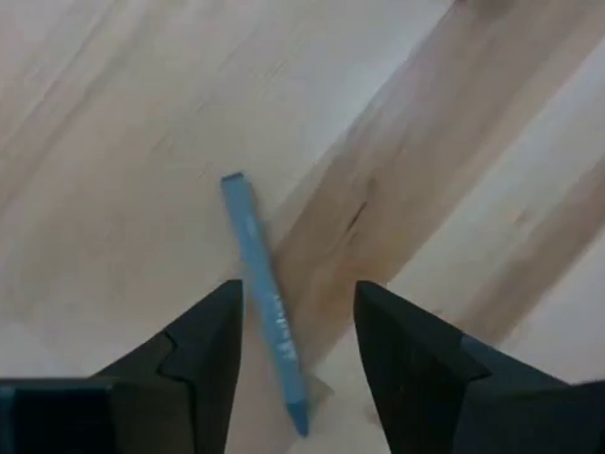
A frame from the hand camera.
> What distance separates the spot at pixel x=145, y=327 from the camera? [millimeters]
about 130 millimeters
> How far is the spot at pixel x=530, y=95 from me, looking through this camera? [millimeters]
about 138 millimeters
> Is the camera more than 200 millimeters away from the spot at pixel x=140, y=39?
no
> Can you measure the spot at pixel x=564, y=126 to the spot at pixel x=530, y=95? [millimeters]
about 16 millimeters
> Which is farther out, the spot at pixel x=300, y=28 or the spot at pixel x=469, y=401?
the spot at pixel x=300, y=28
